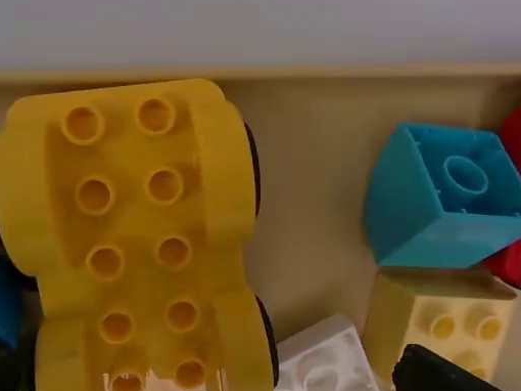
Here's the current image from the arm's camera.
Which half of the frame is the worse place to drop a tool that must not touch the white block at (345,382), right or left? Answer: Right.
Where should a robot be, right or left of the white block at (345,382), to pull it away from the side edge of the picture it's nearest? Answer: Left.
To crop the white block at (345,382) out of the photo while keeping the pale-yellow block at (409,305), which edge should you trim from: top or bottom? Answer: Bottom.
